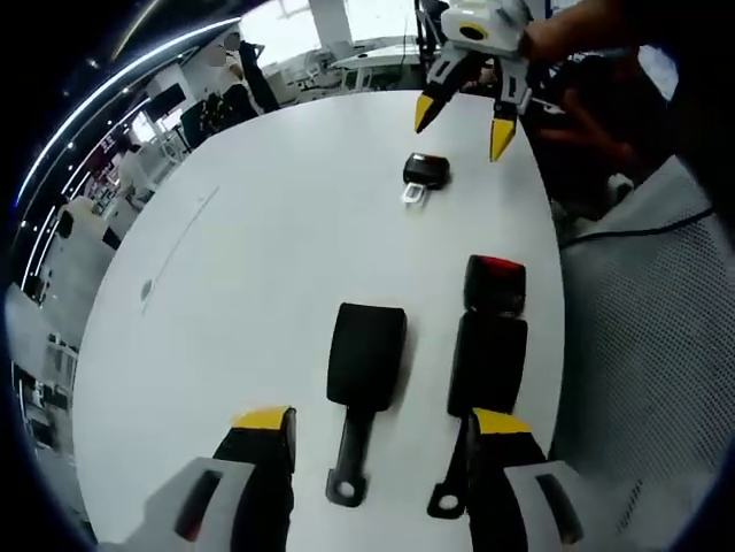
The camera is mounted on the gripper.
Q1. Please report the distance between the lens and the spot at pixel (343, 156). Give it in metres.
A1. 0.340 metres

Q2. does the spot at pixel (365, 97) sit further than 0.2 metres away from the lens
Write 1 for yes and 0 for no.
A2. 1

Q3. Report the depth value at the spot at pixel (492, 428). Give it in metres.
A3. 0.079 metres

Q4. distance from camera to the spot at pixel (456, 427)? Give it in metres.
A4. 0.159 metres

